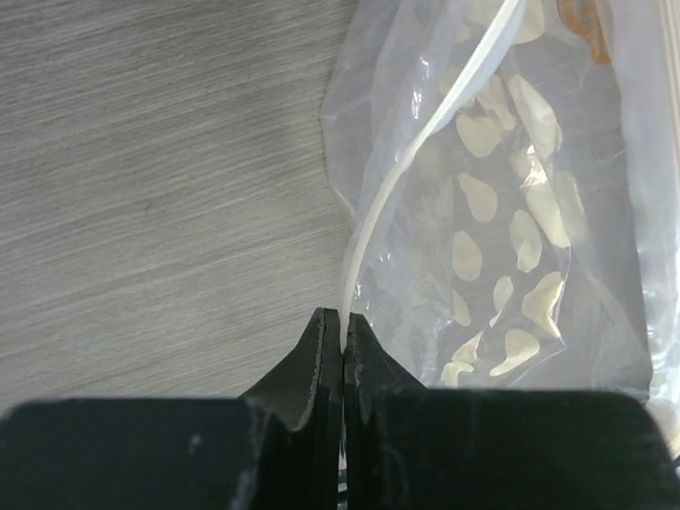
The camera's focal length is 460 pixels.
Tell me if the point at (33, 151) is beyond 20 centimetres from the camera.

Yes

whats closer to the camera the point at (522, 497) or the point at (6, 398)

The point at (522, 497)

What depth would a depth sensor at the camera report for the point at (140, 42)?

Approx. 26.1 centimetres

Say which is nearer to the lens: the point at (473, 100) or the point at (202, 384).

The point at (473, 100)

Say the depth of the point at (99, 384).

Approx. 33.9 centimetres

